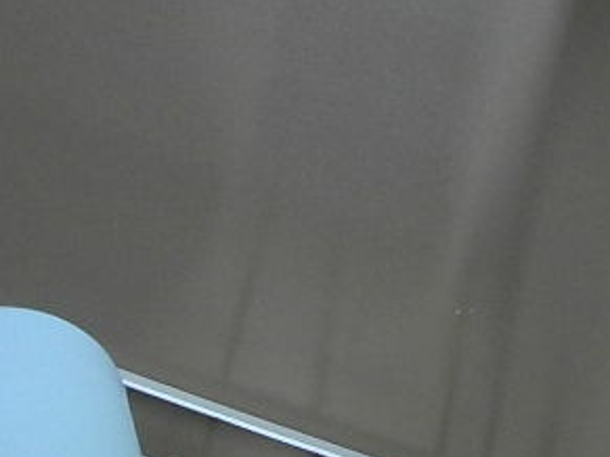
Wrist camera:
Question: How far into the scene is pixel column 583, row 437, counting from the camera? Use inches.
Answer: 14.1 inches

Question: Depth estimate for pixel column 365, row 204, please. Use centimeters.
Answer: 34.8 centimeters

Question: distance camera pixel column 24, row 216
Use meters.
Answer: 0.341 meters

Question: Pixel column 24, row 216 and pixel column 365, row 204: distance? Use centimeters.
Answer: 12.0 centimeters

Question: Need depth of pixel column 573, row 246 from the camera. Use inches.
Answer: 13.9 inches

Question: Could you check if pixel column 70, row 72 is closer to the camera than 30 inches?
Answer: yes

